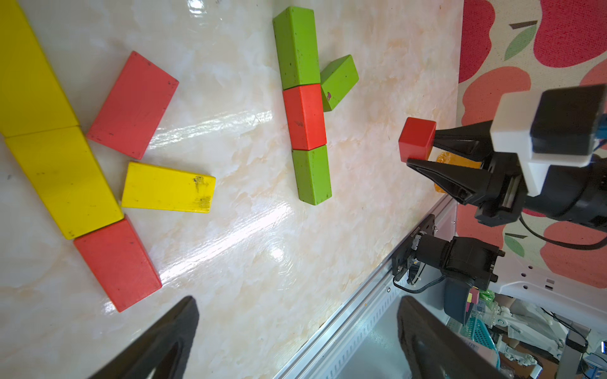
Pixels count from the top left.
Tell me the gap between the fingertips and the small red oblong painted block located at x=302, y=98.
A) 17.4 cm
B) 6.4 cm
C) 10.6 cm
A) 17.4 cm

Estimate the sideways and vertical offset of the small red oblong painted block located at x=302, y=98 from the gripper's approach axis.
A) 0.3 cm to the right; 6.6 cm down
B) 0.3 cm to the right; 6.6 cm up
B) 0.3 cm to the right; 6.6 cm up

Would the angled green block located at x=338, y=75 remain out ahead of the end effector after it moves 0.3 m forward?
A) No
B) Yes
A) No

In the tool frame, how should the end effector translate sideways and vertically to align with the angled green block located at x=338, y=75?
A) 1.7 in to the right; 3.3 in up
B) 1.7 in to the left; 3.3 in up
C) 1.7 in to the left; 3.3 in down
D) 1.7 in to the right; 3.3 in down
A) 1.7 in to the right; 3.3 in up

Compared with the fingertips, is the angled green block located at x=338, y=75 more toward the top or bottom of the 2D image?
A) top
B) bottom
A) top

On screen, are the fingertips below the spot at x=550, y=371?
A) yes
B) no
B) no

